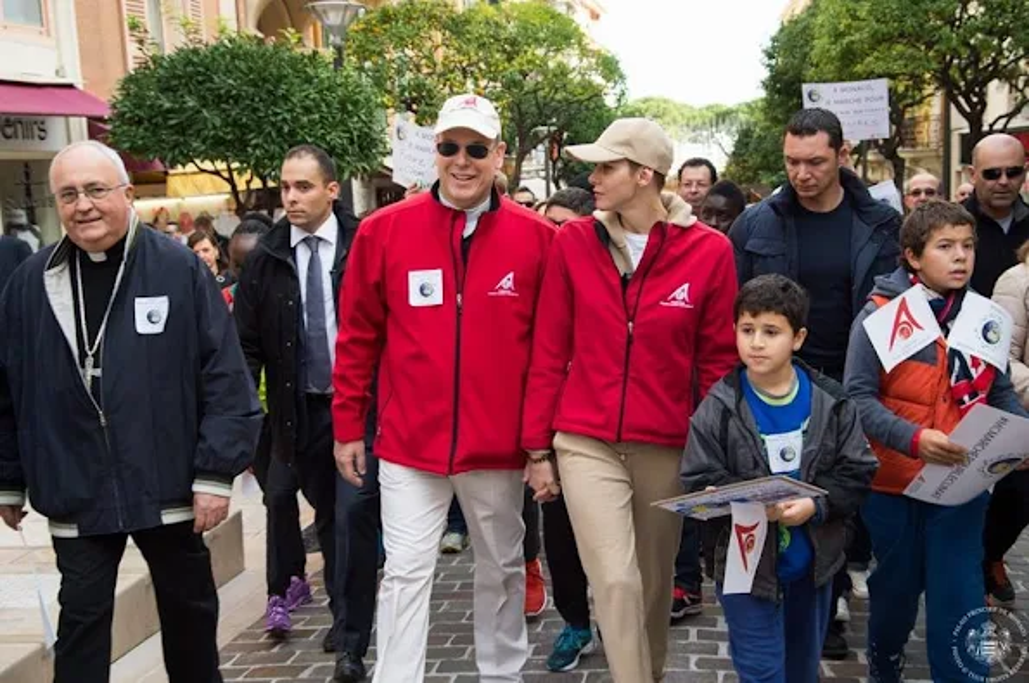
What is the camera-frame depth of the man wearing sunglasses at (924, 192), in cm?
795.7
